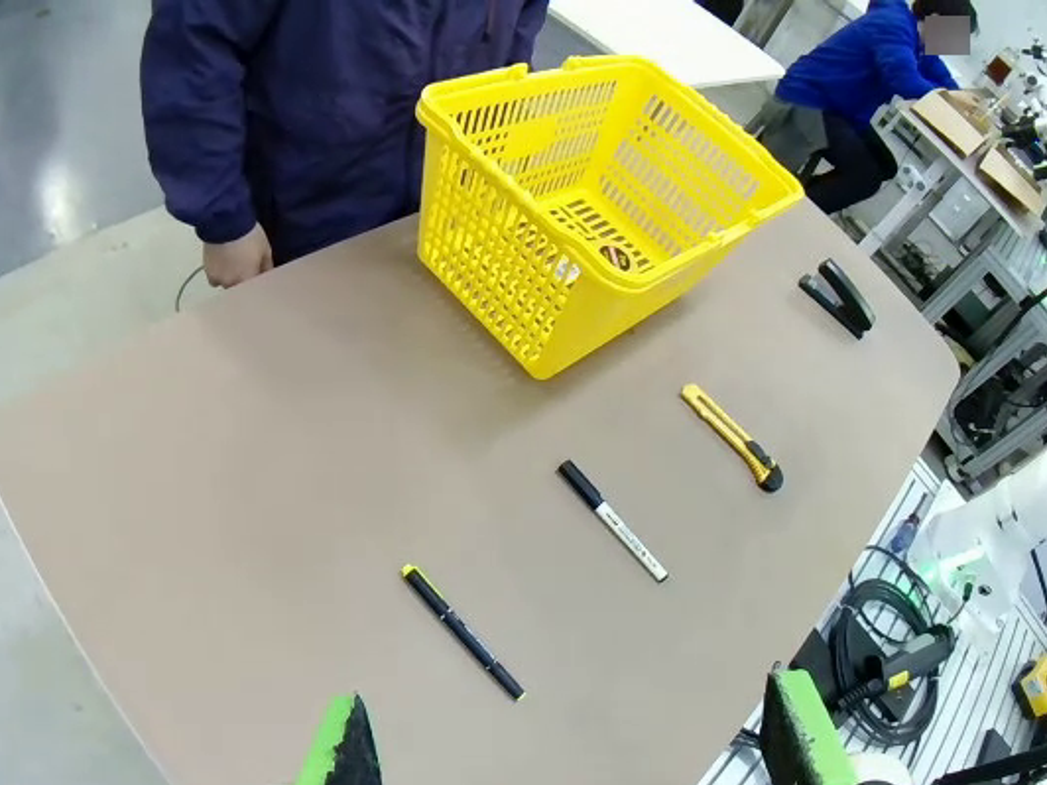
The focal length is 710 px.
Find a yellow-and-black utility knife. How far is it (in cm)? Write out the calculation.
Pixel: (735, 435)
Edge pixels: (689, 384), (779, 488)
Apparent size = √((779 - 689)² + (488 - 384)²) = 138 px
Physical size ≈ 14.5 cm
Distance = focal length × physical size / apparent size = 710 × 14.5 / 138 = 74.6 cm
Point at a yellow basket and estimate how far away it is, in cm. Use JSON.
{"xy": [662, 168], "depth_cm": 76.0}
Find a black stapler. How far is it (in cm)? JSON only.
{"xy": [845, 296], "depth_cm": 89.5}
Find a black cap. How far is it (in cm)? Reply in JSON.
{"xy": [579, 483], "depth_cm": 62.8}
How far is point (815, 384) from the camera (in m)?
0.831
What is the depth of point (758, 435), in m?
0.749
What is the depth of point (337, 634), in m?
0.503
